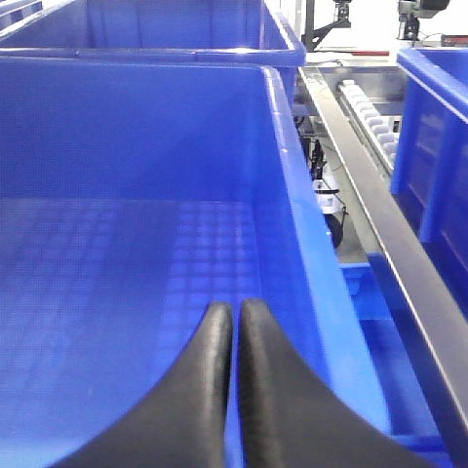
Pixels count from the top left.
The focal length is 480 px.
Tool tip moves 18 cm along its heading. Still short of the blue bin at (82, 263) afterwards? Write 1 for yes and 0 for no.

1

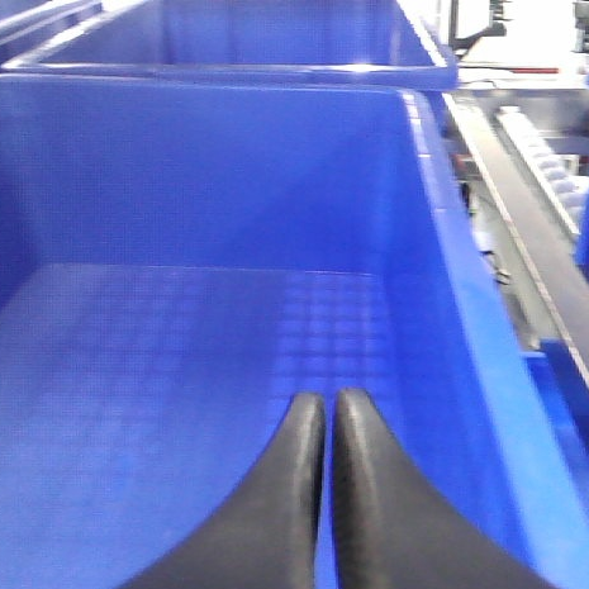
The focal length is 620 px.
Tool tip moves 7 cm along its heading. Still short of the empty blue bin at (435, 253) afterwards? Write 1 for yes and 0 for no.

1

